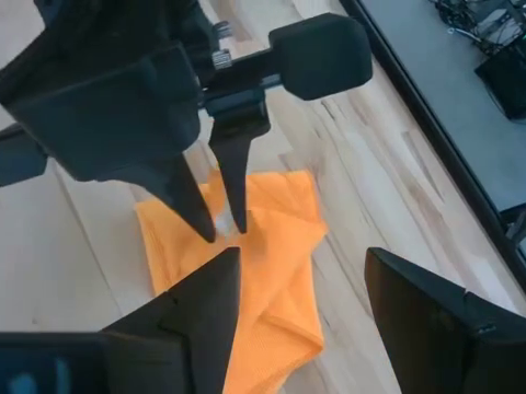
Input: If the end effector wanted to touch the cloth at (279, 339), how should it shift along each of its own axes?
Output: left: 3 mm, down: 164 mm, forward: 145 mm
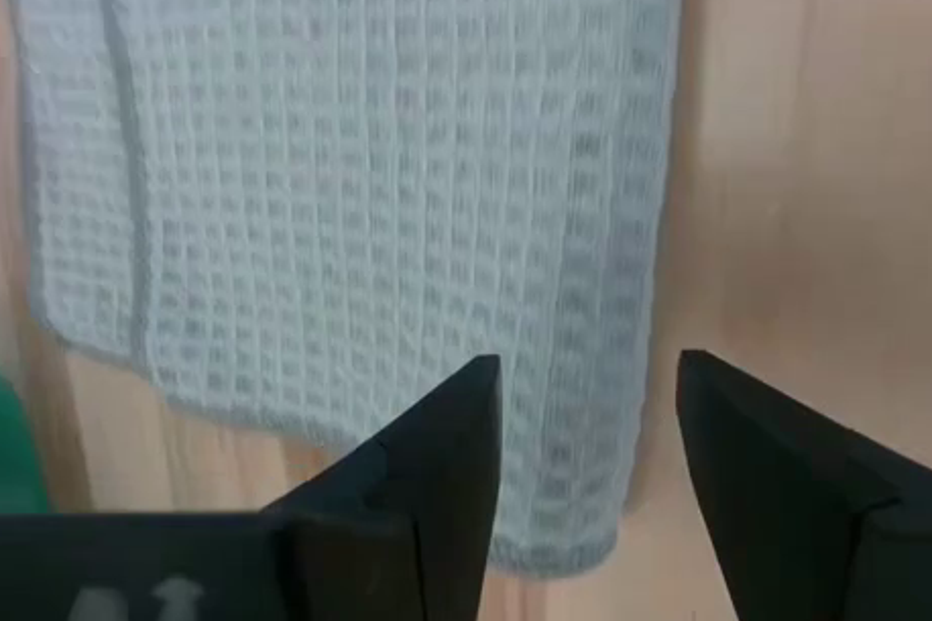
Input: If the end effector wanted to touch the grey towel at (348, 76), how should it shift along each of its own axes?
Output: left: 49 mm, up: 45 mm, forward: 55 mm
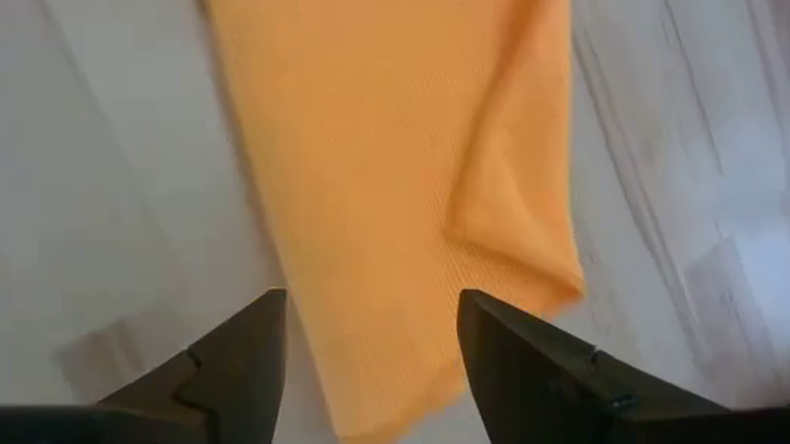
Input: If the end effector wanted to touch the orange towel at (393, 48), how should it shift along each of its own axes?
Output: right: 14 mm, up: 52 mm, forward: 106 mm
